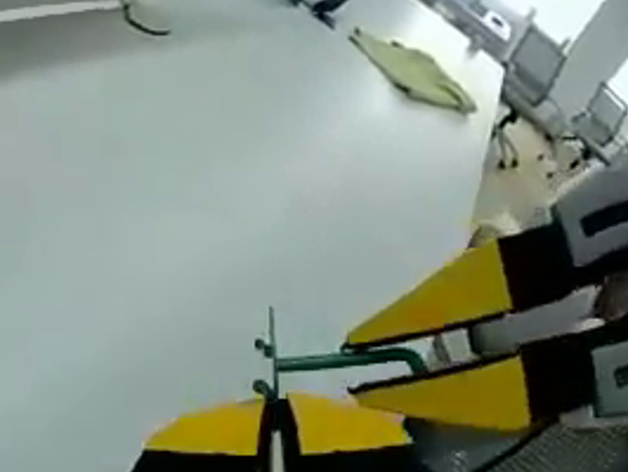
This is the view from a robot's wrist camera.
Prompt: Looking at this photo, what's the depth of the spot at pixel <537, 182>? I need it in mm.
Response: Close to 3714 millimeters.

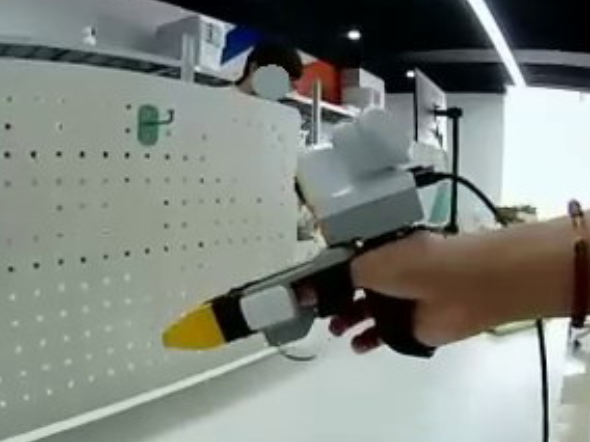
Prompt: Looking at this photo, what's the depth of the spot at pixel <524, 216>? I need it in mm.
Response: Close to 3678 millimeters.

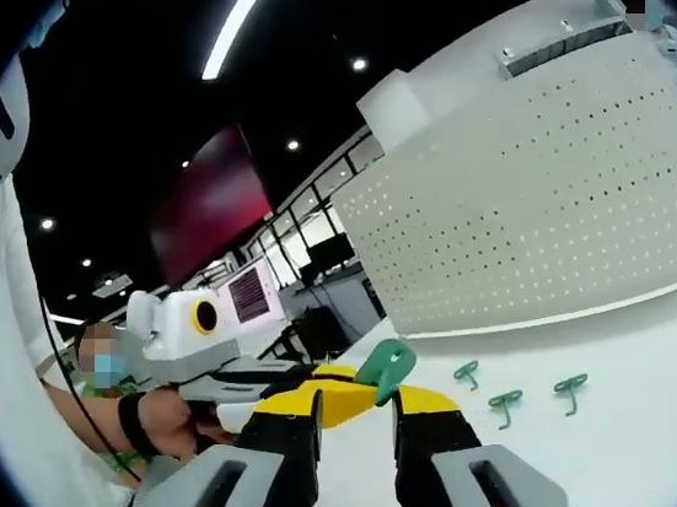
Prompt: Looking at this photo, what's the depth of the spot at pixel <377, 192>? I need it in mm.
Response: Close to 484 millimeters.

